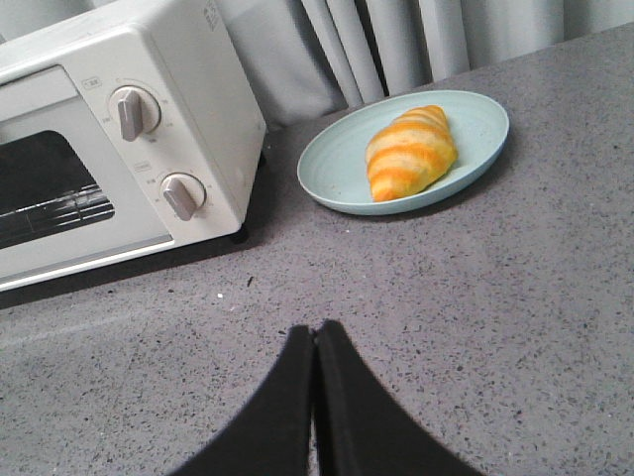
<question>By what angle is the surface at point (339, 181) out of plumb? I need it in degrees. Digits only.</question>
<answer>84</answer>
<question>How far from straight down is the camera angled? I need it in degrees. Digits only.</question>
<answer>54</answer>
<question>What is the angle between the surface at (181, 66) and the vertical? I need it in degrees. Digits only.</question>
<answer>0</answer>
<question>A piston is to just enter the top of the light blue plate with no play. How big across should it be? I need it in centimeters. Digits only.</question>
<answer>19.5</answer>
